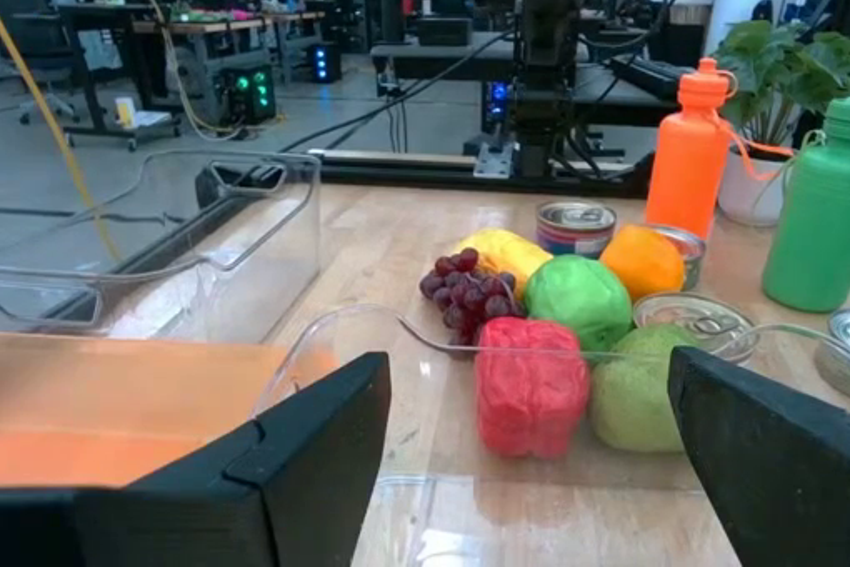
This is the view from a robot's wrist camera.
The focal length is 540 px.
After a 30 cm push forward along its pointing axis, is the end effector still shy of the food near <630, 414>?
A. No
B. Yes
A
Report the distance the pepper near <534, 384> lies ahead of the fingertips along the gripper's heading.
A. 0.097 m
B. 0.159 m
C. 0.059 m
B
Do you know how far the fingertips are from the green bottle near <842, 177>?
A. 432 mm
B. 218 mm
A
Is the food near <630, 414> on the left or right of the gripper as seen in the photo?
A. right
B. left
A
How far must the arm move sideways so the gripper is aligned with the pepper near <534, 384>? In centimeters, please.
Right by 2.0 cm
